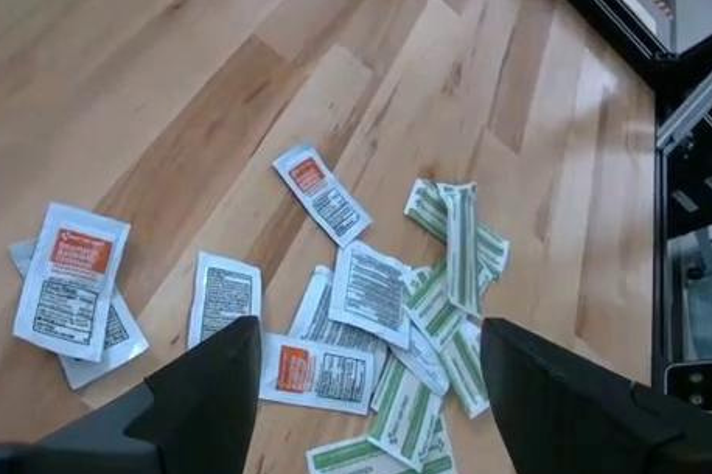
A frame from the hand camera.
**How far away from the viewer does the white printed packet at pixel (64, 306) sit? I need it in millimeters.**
Around 201 millimetres.

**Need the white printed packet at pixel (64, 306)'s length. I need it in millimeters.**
Around 61 millimetres.

